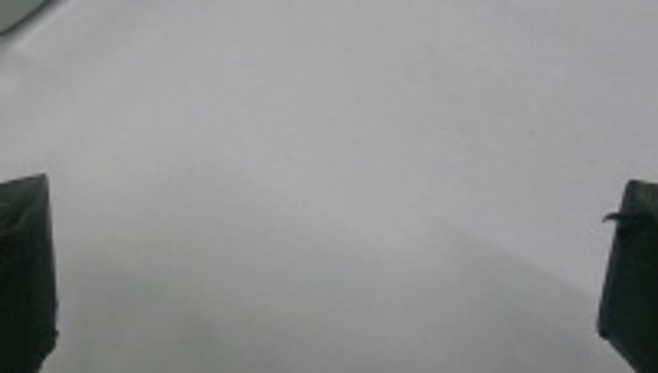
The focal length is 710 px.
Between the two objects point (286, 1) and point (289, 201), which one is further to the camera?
point (286, 1)

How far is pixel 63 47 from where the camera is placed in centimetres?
16.2

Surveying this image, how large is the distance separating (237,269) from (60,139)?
1.91 inches

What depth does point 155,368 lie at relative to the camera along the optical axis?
0.393 feet

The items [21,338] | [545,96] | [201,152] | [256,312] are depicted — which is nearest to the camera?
[21,338]

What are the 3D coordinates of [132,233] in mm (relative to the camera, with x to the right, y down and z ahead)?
(-38, 9, 135)

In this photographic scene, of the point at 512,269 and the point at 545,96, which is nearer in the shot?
the point at 512,269

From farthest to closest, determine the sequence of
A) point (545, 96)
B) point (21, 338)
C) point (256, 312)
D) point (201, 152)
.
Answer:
point (545, 96)
point (201, 152)
point (256, 312)
point (21, 338)

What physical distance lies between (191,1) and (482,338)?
0.354 feet

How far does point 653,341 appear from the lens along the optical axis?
0.289 feet

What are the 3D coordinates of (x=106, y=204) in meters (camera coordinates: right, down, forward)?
(-0.044, 0.004, 0.138)

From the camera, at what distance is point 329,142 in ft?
0.515

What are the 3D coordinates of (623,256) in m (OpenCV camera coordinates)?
(0.036, 0.009, 0.093)

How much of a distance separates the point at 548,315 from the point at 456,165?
0.038 metres

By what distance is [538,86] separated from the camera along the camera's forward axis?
7.02 inches

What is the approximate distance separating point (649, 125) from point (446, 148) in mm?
52

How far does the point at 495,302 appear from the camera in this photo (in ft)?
0.455

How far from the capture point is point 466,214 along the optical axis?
0.151 meters

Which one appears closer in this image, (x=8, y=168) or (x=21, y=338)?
(x=21, y=338)

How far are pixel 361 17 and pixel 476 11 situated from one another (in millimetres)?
32

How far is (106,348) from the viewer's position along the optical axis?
0.395ft

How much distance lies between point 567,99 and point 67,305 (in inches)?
4.88

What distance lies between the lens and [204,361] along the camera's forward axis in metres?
0.122
